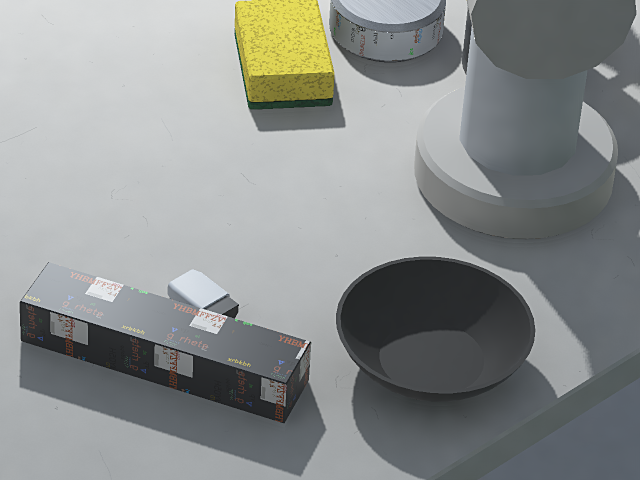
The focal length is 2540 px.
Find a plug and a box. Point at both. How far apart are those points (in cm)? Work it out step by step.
Plug: at (202, 294), depth ~ 164.6 cm
Box: at (165, 342), depth ~ 157.9 cm
Offset in the image plane ~ 3.5 cm
Depth offset = 164.6 - 157.9 = 6.7 cm
Total distance = sqrt(offset in the image plane**2 + depth offset**2) = sqrt(3.5**2 + 6.7**2) = 7.6 cm
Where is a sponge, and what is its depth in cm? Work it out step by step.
Position in the image: (283, 54)
Opposite edges: (238, 55), (329, 51)
Span in pixels = sqrt((329 - 238)**2 + (55 - 51)**2) = 91 px
Physical span ~ 6.7 cm
Depth = focal length * physical span / span in pixels = 2540 * 6.7 / 91 = 187.0 cm
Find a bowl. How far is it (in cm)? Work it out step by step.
Position in the image: (435, 328)
Opposite edges: (337, 329), (534, 329)
Span in pixels = 534 - 337 = 197 px
Physical span ~ 12.5 cm
Depth = focal length * physical span / span in pixels = 2540 * 12.5 / 197 = 161.2 cm
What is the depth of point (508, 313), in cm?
163.3
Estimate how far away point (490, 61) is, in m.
1.671
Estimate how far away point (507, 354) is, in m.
1.616
